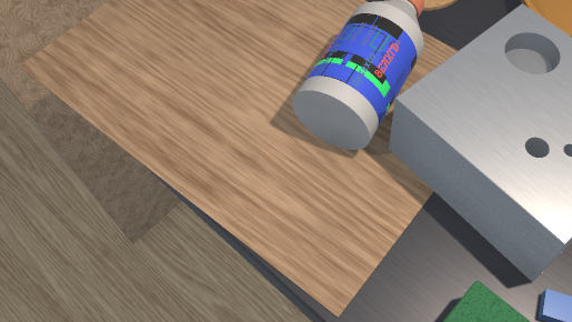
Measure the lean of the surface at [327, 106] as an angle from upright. About 0 degrees.
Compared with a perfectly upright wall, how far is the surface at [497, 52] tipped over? About 90 degrees.
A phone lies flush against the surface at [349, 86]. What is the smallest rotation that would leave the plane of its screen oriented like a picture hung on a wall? About 76 degrees.
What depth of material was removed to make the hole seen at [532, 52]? About 0.019 metres.
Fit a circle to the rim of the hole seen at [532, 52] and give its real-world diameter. About 0.041 metres.
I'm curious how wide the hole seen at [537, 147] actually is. About 0.016 metres.
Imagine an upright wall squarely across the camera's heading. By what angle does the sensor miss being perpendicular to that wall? About 30 degrees.
